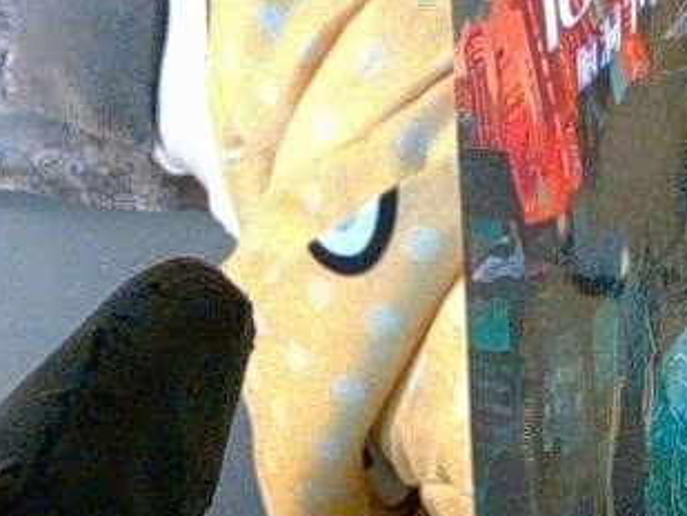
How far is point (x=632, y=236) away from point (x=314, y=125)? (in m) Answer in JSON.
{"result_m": 0.157}
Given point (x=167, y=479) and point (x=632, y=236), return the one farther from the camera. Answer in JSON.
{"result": "point (x=632, y=236)"}
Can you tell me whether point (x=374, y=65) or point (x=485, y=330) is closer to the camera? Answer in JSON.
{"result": "point (x=485, y=330)"}
